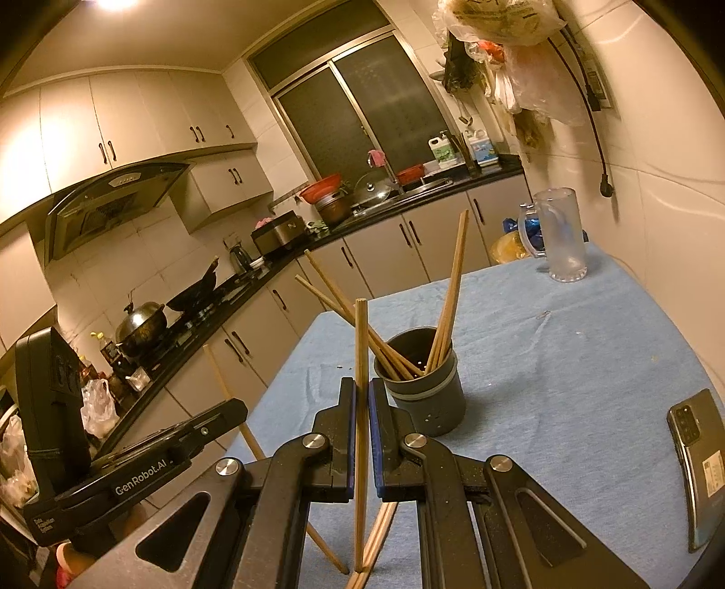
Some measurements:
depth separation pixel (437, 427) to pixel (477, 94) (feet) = 2.7
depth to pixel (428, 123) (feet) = 5.2
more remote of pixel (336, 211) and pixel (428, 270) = pixel (336, 211)
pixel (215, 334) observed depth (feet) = 3.5
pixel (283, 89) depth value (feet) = 5.3
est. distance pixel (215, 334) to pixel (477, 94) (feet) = 6.0
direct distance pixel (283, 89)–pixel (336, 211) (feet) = 3.9
